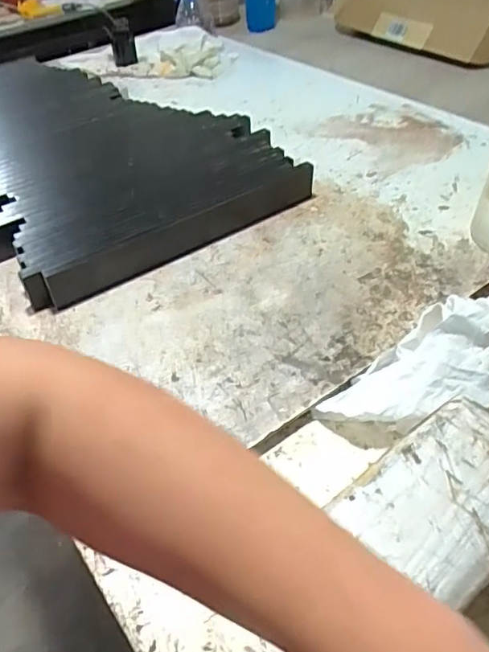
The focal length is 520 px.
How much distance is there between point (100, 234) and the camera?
64.1 cm

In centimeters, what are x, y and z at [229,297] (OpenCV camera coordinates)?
(-1.8, -3.3, 61.9)

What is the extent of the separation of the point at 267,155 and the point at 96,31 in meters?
1.799

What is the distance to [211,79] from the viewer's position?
1.124 m

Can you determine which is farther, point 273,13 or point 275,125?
point 273,13

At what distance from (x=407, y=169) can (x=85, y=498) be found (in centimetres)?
75.4

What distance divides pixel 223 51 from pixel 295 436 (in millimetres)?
1032

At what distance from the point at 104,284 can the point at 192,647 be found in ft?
1.323

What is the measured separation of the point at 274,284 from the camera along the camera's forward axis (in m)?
0.630

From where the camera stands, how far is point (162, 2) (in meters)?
1.987

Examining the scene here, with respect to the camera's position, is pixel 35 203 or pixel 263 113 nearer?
pixel 35 203

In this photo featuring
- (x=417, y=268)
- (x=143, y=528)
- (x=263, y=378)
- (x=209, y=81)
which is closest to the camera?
(x=143, y=528)

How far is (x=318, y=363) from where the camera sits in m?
0.535

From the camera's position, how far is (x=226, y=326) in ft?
1.909

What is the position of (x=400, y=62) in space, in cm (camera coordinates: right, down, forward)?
(34.4, -58.1, 117.7)

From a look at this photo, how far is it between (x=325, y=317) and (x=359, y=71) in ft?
2.858

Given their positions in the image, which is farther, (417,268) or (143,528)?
(417,268)

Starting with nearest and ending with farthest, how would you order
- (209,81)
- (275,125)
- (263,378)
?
1. (263,378)
2. (275,125)
3. (209,81)

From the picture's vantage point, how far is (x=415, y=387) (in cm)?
46.9

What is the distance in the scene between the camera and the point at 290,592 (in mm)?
189

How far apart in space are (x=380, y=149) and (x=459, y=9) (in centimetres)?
47.9

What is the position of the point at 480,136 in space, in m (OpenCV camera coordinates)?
(0.382, -0.308, 0.873)

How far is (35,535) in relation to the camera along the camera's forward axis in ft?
4.234
